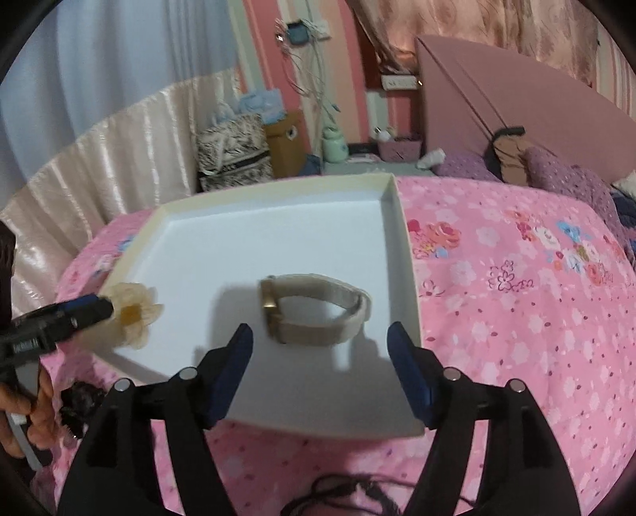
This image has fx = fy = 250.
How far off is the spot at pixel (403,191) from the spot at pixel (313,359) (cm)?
Roughly 20.9 centimetres.
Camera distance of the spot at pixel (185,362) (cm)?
Depth: 17.2 centimetres.
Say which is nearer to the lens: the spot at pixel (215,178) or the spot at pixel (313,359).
The spot at pixel (313,359).
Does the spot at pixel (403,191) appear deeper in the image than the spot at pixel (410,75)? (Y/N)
N.
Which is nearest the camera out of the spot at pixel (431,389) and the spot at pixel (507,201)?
Looks like the spot at pixel (431,389).
